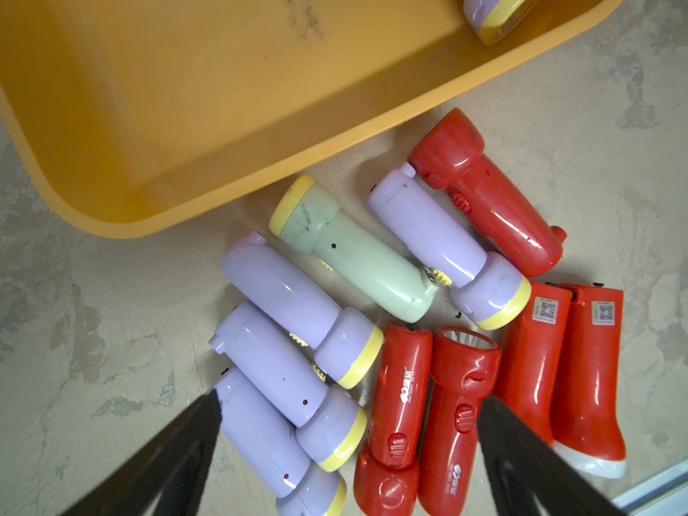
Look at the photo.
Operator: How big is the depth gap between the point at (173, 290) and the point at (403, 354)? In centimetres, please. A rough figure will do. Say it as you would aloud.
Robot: Four centimetres
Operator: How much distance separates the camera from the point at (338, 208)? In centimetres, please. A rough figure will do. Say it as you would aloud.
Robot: Nineteen centimetres
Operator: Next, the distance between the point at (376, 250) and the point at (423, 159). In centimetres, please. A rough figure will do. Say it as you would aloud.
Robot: Six centimetres
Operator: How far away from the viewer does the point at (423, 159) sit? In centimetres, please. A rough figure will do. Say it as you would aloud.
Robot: Nineteen centimetres
